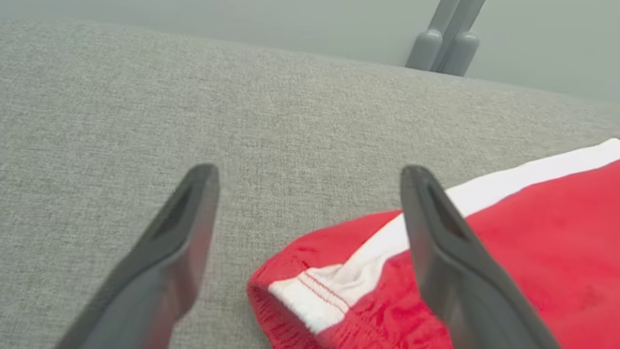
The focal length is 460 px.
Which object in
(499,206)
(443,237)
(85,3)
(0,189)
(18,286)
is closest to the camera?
(443,237)

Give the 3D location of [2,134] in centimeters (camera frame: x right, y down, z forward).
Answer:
(-14.5, -1.9, 20.9)

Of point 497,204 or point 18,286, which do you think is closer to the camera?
point 18,286

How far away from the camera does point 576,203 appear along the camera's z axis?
25.1cm

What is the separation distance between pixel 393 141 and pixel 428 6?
0.429 metres

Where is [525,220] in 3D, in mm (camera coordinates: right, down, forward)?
(108, 23, 233)

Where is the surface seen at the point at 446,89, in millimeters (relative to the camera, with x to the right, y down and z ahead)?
(93, -58, 312)

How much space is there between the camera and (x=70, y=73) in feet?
0.808

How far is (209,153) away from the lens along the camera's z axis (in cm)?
22.7

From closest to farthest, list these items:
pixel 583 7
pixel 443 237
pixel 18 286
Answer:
1. pixel 443 237
2. pixel 18 286
3. pixel 583 7

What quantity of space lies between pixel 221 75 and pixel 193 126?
0.049m

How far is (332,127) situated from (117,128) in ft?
0.375

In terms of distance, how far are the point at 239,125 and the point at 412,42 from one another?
1.581ft

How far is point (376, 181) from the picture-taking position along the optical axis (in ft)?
0.780

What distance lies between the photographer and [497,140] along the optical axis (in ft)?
0.934

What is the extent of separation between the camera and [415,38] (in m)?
0.655

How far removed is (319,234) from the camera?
0.662 ft

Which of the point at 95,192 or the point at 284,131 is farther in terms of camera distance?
the point at 284,131

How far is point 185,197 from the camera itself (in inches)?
3.75

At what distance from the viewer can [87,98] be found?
0.236 metres

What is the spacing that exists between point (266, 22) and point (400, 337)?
519mm

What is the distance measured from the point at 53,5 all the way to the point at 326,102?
1.476ft

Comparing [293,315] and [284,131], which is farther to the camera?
[284,131]
